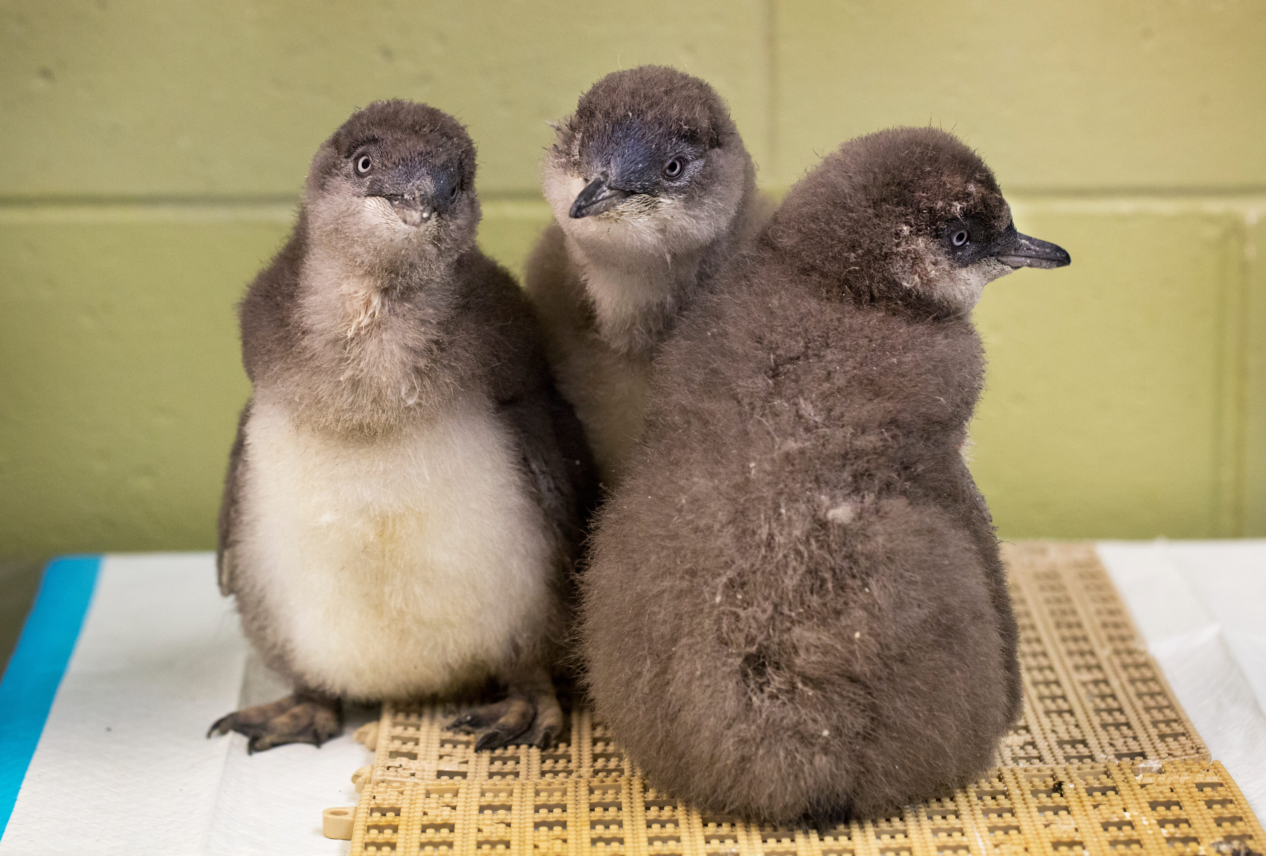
Could you check if the penguin chick near [819, 508] is closer to the camera than 90 cm? Write 1 for yes and 0 for no. 1
Assess if the surface at [956, 387] is at a larger distance from the camera than the surface at [97, 702]. Write 1 for yes and 0 for no. 0
does the surface at [772, 287] exceed 94 cm in distance from the camera
Write 1 for yes and 0 for no. 0
